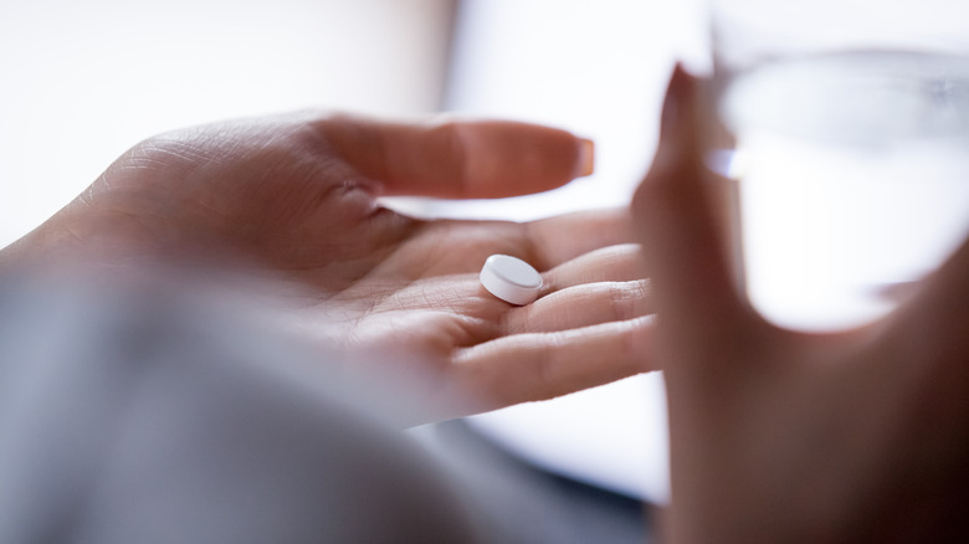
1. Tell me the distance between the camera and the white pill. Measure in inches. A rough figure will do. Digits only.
8
